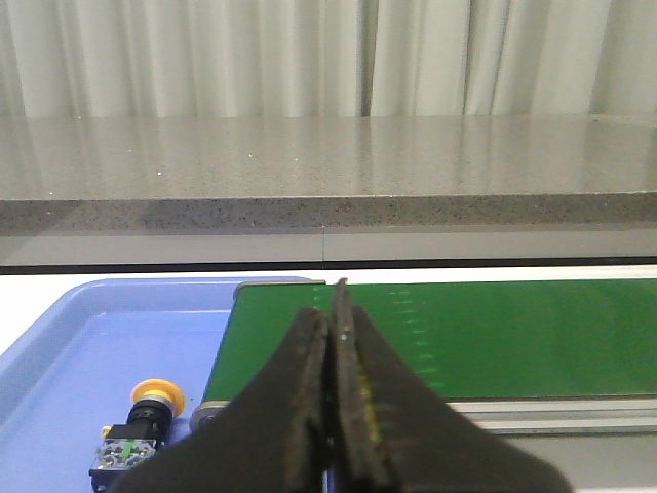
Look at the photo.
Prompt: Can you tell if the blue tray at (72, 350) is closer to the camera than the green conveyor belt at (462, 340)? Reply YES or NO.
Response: NO

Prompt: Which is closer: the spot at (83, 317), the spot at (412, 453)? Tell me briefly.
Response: Closer: the spot at (412, 453)

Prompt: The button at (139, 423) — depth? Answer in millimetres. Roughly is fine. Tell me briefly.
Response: Estimated at 343 millimeters.

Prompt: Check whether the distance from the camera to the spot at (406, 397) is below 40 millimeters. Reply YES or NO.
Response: NO

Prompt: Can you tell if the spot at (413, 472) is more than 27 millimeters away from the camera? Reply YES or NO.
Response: YES

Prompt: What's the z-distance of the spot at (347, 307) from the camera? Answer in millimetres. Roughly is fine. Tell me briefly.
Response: 112 millimeters or so.

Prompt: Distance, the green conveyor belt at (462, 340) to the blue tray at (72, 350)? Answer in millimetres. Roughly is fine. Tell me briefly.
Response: Somewhere around 347 millimeters.

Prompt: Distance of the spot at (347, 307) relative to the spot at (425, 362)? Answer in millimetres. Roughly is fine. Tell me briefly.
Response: Around 244 millimeters.

